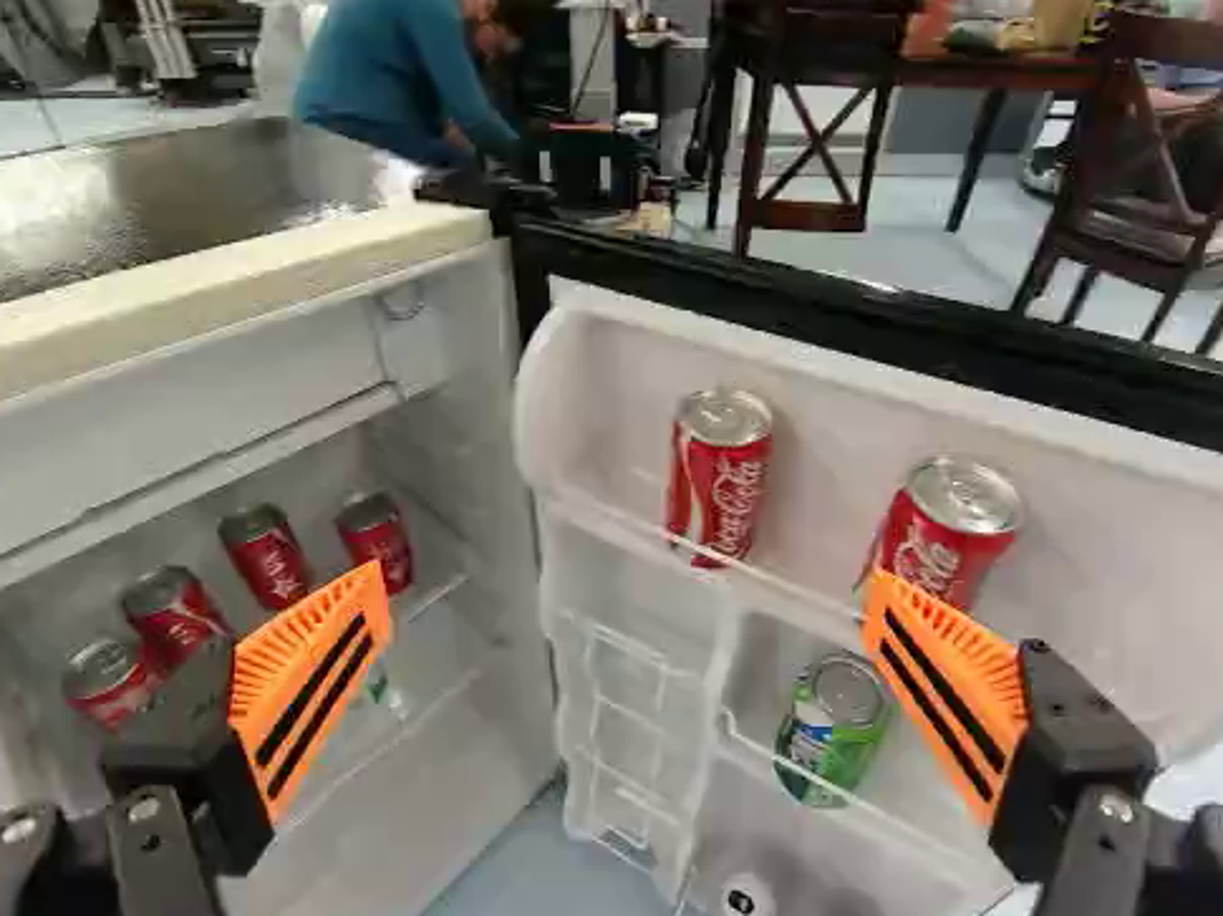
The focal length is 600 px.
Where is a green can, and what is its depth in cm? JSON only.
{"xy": [833, 725], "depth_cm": 38.5}
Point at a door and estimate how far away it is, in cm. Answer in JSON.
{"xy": [1178, 649], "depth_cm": 26.4}
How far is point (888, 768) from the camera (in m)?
0.420
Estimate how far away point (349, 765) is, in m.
0.667
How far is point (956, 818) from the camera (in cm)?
39.6
